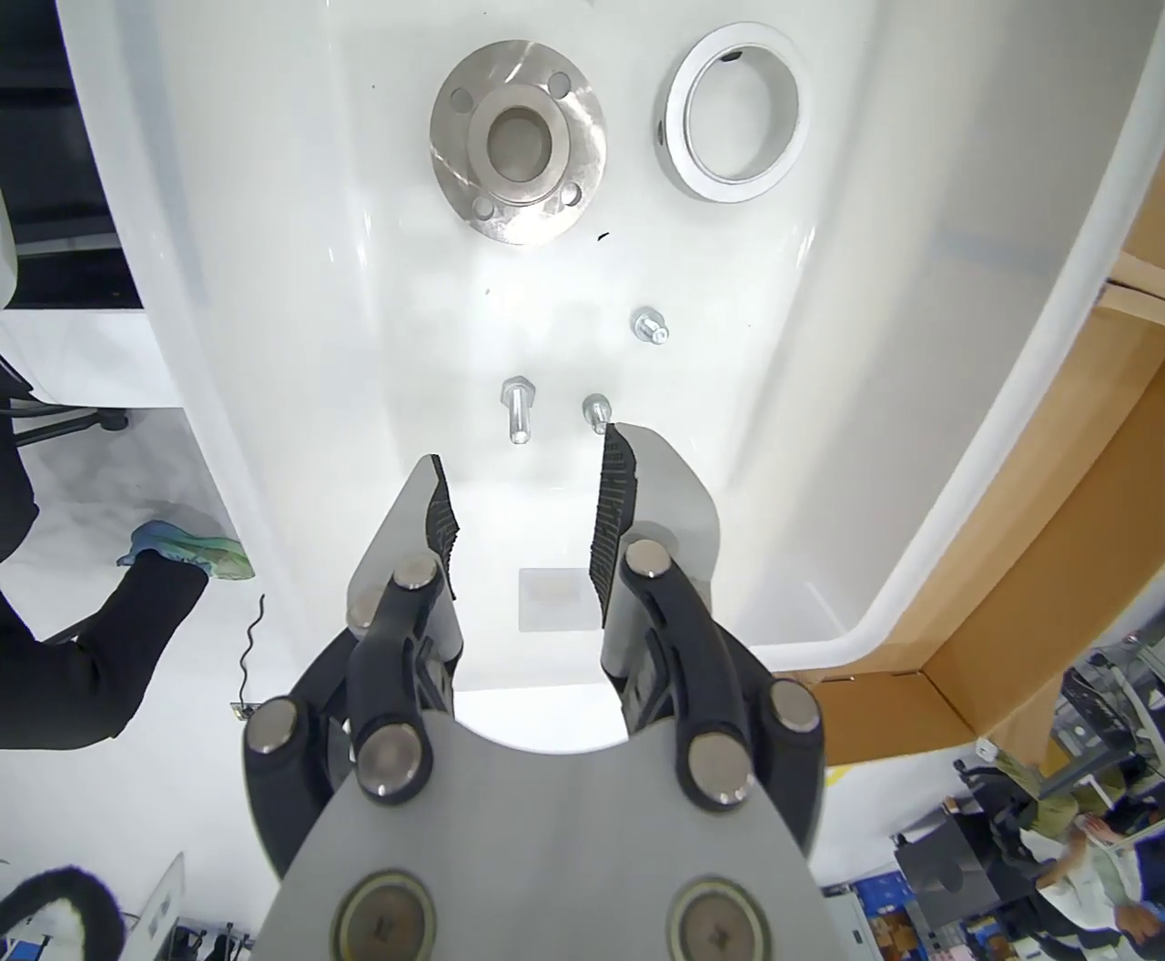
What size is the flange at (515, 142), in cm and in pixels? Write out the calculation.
True size ~ 5.5 cm
Opposite edges: (430, 142), (605, 142)
Apparent size = 605 - 430 = 175 px
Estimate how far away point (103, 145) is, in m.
0.06
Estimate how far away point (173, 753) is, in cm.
165.0
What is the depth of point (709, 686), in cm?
6.7
